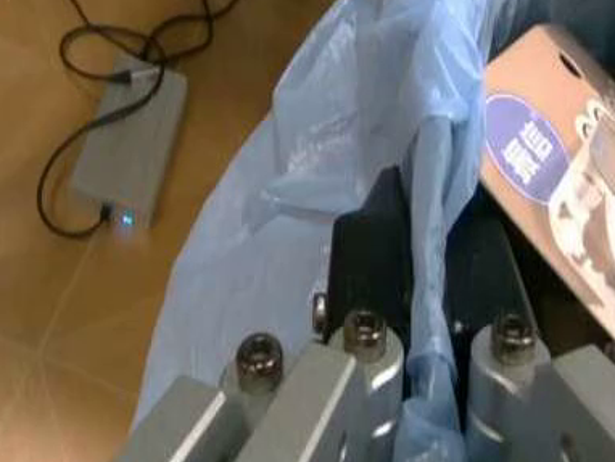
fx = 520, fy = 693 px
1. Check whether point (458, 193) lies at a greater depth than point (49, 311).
No.
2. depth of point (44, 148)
38.8 inches.
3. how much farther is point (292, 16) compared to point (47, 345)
15.5 inches.
